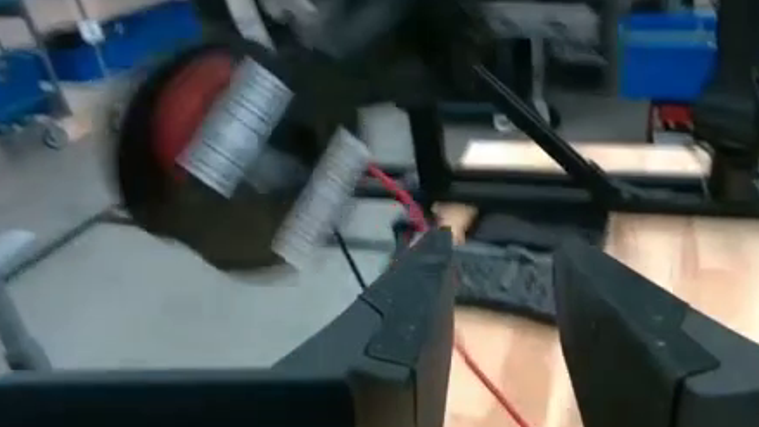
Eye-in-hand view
The black two-disc spool left of the gripper? True or false? True
What's the camera depth reading for the black two-disc spool? No need to be exact. Write numbers in words. Fourteen centimetres
